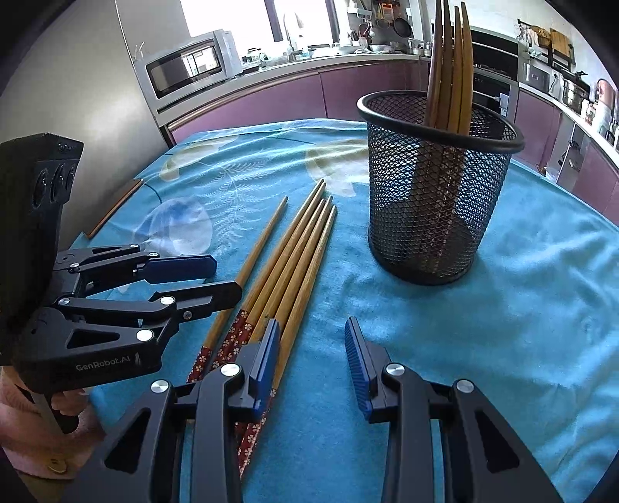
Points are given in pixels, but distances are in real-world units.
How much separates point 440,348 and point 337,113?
4.146 feet

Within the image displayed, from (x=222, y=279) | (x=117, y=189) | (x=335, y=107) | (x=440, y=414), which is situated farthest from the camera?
(x=335, y=107)

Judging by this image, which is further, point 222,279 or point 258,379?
point 222,279

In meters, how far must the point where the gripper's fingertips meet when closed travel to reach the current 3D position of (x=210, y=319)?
0.072

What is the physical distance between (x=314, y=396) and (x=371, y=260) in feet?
0.305

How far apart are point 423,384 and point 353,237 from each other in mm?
121

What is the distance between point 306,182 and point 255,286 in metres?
0.126

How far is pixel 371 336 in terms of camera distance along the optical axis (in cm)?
12.3

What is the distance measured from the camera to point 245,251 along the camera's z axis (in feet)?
0.596

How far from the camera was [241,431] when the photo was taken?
0.097 meters

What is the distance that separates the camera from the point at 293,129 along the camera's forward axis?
0.311 metres

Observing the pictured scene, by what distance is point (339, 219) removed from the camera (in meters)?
0.185

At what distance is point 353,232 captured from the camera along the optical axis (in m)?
0.174

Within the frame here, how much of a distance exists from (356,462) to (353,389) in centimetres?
4.0

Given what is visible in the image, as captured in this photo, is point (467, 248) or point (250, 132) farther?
point (250, 132)

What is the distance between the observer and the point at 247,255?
17.8 centimetres

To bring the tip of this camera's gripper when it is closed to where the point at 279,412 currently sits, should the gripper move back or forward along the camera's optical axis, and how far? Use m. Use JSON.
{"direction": "back", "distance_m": 0.023}

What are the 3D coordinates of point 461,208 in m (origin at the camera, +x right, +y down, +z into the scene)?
(0.070, -0.028, 0.092)

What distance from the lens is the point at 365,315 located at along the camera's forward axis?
0.435ft

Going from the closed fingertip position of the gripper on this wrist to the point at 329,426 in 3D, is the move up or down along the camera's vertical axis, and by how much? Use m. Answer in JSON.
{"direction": "down", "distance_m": 0.041}

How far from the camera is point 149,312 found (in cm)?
8.9

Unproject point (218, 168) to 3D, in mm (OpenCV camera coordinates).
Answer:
(-124, -135, 283)

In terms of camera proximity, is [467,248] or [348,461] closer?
[348,461]

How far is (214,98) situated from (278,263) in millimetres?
762

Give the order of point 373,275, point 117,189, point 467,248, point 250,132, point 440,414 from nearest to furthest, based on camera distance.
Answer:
point 440,414, point 467,248, point 373,275, point 250,132, point 117,189

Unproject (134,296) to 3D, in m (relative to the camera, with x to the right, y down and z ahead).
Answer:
(-0.162, 0.027, 0.173)

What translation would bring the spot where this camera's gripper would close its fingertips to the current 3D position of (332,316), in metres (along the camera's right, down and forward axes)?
(0.012, -0.008, 0.007)
